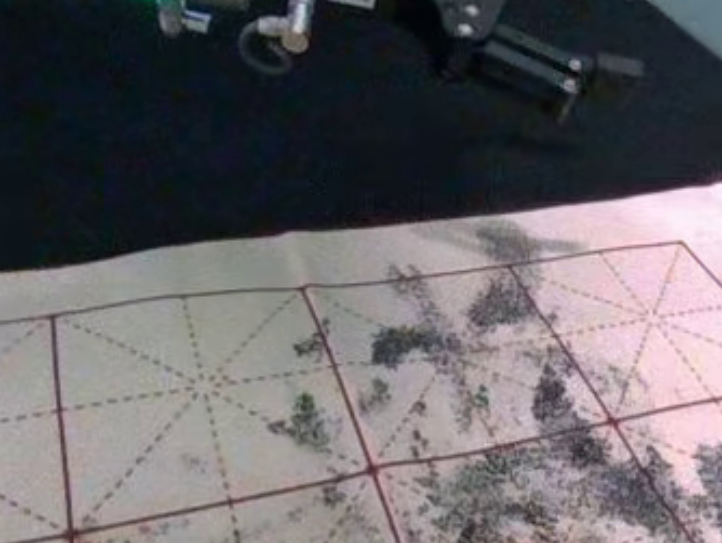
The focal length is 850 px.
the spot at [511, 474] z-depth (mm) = 299
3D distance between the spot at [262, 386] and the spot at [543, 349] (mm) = 117
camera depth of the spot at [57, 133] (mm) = 444
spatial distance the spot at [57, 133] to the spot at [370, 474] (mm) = 255
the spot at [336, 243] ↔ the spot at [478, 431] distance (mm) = 122
